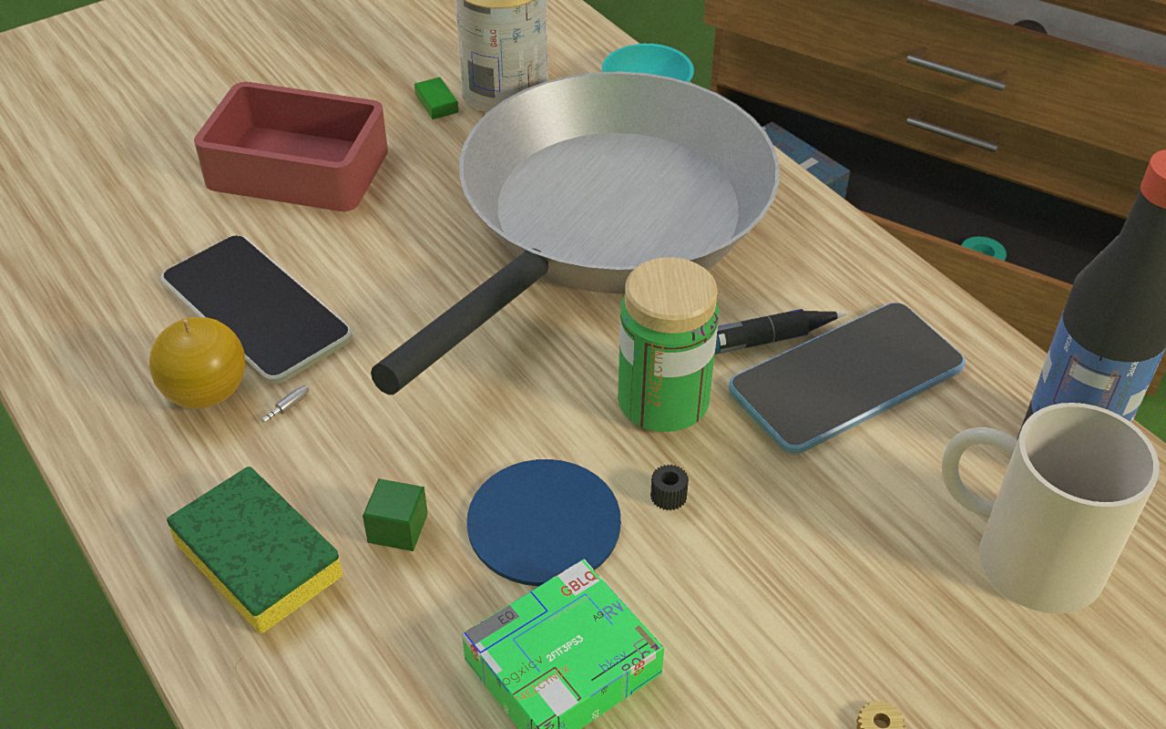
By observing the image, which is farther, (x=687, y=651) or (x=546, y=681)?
(x=687, y=651)

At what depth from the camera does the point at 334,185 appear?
39.79 inches

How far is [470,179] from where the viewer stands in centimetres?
99.7

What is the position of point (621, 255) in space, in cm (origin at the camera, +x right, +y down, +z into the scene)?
(2.9, -8.1, 98.8)

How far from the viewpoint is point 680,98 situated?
107.5 centimetres

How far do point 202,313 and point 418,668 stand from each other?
1.079ft

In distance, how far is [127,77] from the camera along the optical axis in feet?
3.785

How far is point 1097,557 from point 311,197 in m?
0.617

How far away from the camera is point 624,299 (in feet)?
2.733

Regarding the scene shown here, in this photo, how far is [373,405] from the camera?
88.9 cm

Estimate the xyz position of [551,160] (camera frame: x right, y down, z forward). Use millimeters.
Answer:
(-25, -163, 1068)

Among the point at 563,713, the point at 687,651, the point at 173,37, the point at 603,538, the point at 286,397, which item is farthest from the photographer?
the point at 173,37

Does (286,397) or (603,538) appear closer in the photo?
(603,538)

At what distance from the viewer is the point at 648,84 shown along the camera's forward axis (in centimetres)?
108.1

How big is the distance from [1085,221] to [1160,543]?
3.923 feet

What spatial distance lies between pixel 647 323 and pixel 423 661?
23.8cm

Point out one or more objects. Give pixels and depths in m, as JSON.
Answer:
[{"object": "plug", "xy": [288, 402], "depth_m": 0.881}, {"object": "jar", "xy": [667, 343], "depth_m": 0.808}]

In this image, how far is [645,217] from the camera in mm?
1019
